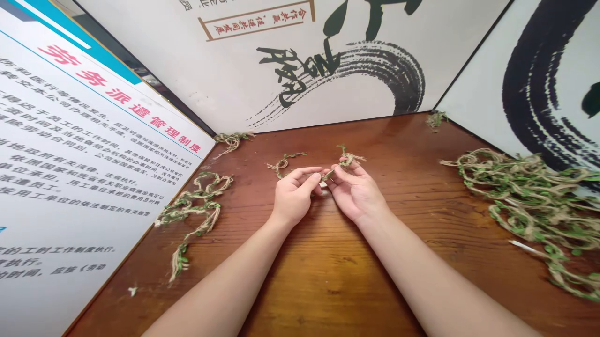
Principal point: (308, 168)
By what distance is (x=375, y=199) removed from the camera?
0.701 ft

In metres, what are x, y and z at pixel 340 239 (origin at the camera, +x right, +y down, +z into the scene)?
(0.053, 0.156, 0.243)

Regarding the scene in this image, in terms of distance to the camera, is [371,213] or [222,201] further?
[222,201]

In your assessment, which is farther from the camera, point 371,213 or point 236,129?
point 236,129

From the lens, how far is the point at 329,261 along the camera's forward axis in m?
0.22

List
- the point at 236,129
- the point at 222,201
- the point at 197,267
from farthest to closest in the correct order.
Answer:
1. the point at 236,129
2. the point at 222,201
3. the point at 197,267

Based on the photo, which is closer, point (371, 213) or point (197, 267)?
point (371, 213)

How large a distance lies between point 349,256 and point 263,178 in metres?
0.26

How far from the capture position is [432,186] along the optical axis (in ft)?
0.94

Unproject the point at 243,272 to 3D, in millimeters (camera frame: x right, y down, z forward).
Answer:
(-82, 176, 186)

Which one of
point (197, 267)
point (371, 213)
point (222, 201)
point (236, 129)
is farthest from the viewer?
point (236, 129)

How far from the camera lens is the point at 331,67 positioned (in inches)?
12.98

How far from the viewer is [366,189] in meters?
0.22

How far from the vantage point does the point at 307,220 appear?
275 millimetres

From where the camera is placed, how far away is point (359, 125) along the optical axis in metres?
0.46

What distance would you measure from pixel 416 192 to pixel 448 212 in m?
0.06

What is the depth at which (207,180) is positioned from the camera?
39.0 cm

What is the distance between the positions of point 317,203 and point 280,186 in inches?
4.05

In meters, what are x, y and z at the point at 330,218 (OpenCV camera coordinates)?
(0.040, 0.123, 0.271)

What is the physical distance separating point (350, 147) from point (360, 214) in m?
0.24

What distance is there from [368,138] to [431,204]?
25.1 centimetres

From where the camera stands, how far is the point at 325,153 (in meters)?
0.39

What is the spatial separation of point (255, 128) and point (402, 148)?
43.7 centimetres
